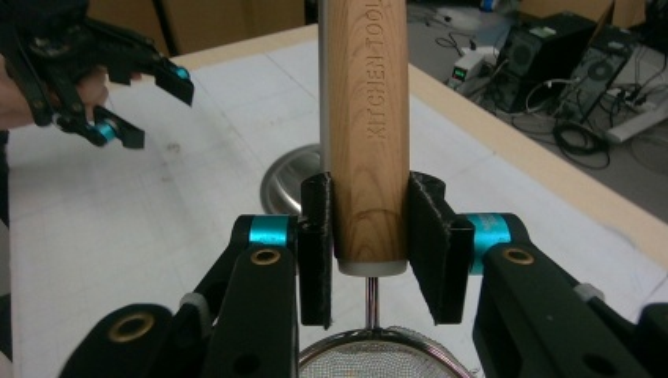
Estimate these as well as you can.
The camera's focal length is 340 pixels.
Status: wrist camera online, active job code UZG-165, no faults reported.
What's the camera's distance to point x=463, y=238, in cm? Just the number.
7.3

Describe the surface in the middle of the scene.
It is a white tabletop with a light wood-coloured edge.

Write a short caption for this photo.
A black robotic gripper holds a mesh strainer by its wooden handle above a white table.

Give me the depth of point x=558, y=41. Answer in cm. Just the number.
142.6

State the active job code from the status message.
The active job code is UZG-165.

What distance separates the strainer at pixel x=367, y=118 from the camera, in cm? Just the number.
9.3

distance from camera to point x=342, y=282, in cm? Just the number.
30.4

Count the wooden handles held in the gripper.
One

